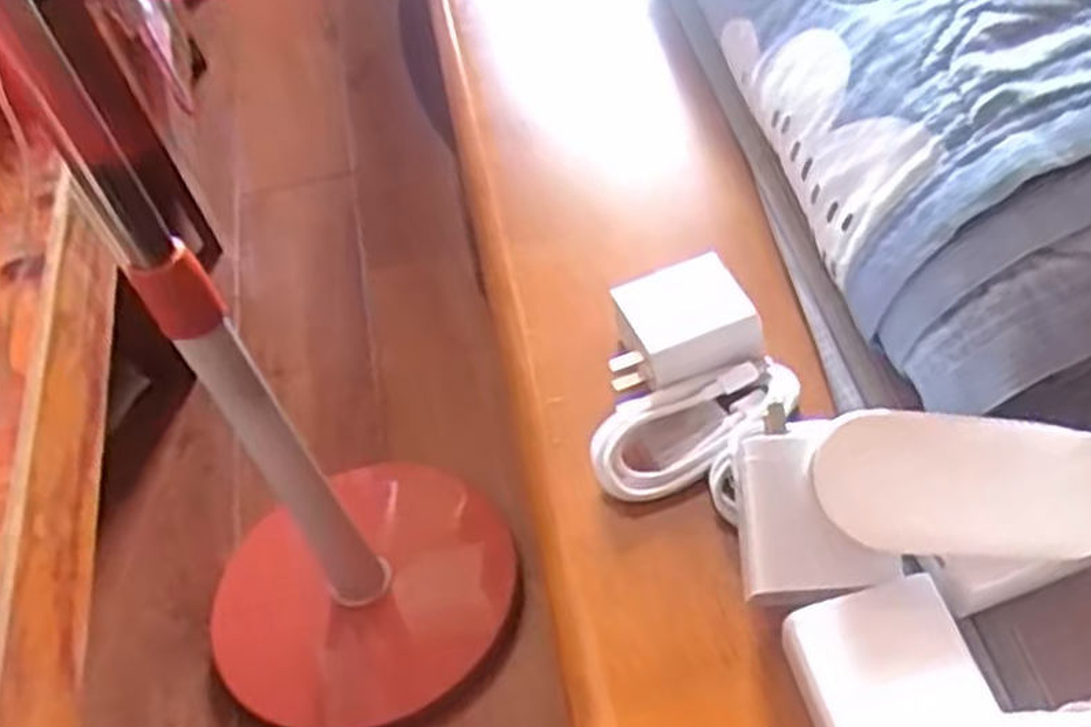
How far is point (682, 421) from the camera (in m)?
0.418
